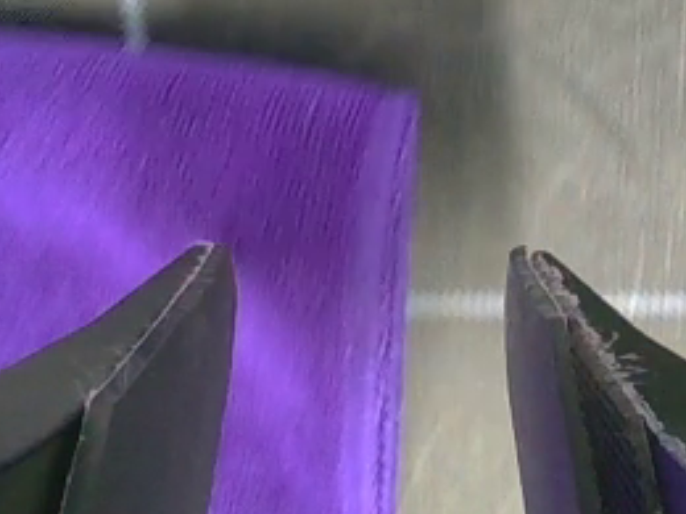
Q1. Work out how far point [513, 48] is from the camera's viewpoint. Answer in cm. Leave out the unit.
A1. 16.4

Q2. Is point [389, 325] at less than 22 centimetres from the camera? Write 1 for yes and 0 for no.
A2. 1

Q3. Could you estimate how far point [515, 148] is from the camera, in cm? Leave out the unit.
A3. 17.1

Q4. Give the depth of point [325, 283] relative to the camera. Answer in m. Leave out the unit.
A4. 0.167

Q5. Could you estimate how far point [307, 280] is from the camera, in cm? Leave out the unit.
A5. 16.7

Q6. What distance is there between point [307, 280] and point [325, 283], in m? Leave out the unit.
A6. 0.003

